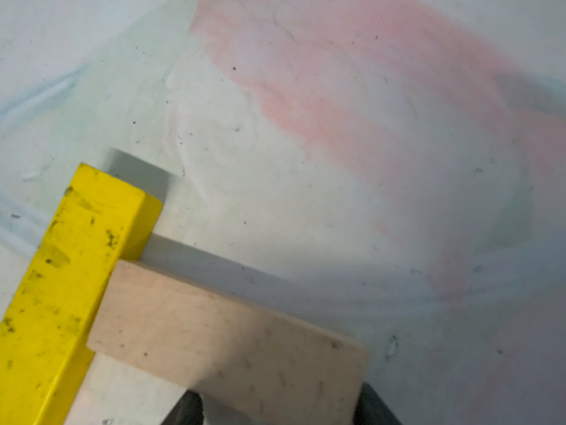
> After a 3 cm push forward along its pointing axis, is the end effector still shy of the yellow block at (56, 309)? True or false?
False.
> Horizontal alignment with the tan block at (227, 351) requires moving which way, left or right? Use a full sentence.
Relative to my fingers, the tan block at (227, 351) is on my left.
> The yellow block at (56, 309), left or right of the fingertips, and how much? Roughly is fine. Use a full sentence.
To line the gripper up with the yellow block at (56, 309), it needs to move 0.08 m to the left.
